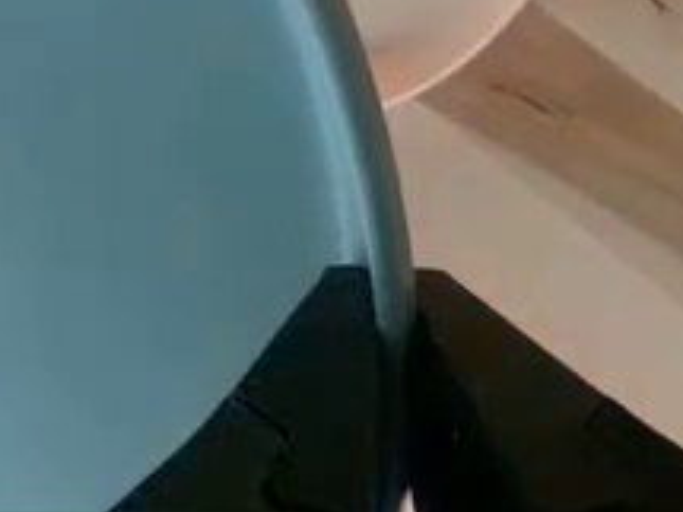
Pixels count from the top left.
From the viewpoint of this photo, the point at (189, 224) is 12.0 centimeters away.
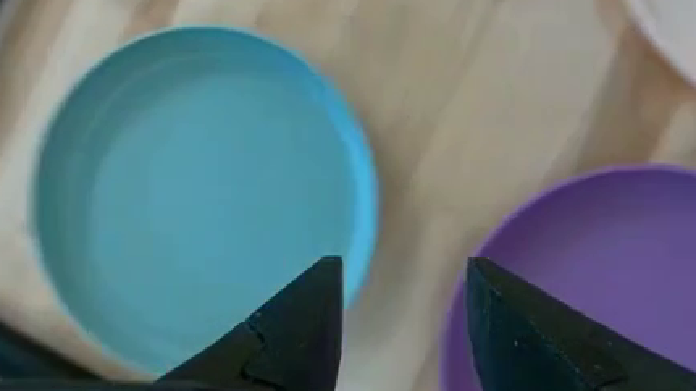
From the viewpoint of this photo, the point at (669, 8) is 26.3 centimeters away.
